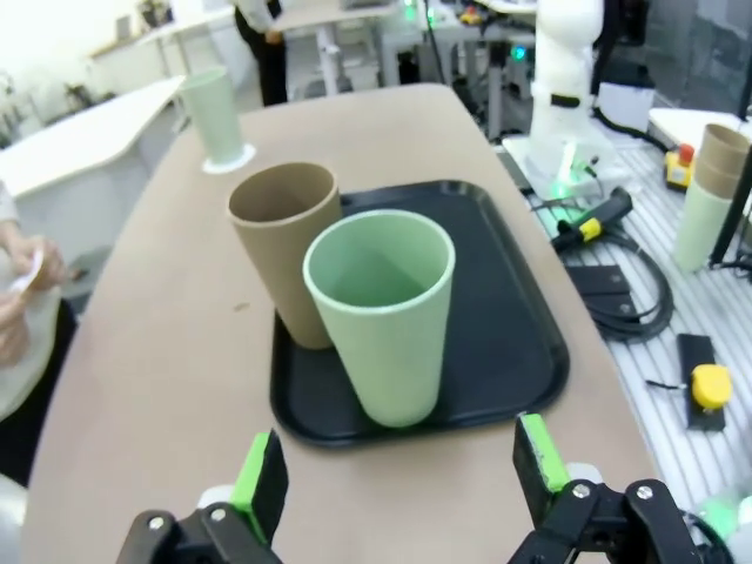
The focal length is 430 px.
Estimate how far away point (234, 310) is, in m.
0.449
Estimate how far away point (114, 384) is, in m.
0.394
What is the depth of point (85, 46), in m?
3.238
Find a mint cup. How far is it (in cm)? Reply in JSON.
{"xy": [388, 319], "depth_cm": 21.7}
